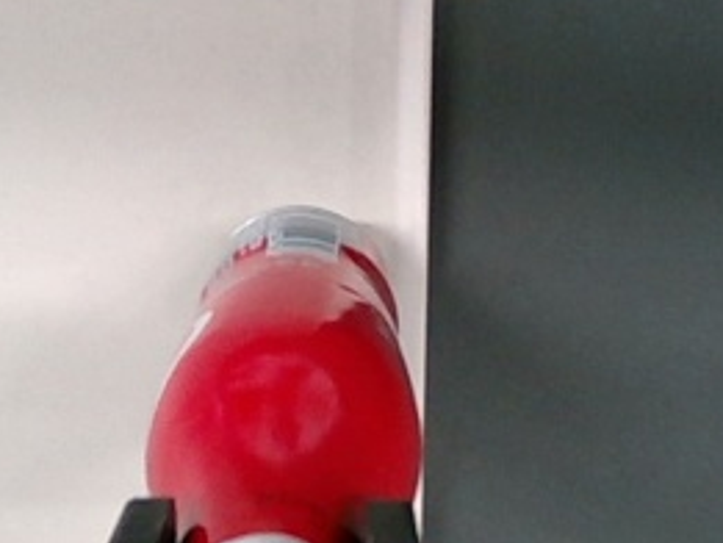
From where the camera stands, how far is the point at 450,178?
32.8 centimetres

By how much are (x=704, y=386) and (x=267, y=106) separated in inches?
6.24

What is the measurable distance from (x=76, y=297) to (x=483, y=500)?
13.9 cm

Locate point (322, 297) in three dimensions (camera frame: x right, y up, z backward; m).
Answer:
(-0.008, -0.005, -0.204)

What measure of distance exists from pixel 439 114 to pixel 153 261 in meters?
0.098

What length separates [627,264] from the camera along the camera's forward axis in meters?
0.330

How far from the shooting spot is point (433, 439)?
0.332m

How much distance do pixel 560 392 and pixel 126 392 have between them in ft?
0.436

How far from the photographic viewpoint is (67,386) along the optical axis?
32.9 centimetres

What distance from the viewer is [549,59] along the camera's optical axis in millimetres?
326

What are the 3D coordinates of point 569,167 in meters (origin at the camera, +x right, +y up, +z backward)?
(0.063, 0.032, -0.328)

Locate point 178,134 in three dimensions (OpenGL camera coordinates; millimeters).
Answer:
(-56, 42, -325)

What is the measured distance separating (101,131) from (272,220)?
71mm

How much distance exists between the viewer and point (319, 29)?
0.324 meters

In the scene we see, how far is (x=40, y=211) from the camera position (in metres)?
0.326

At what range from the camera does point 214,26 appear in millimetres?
323

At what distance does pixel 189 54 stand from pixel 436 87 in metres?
0.076

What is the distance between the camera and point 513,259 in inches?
12.96
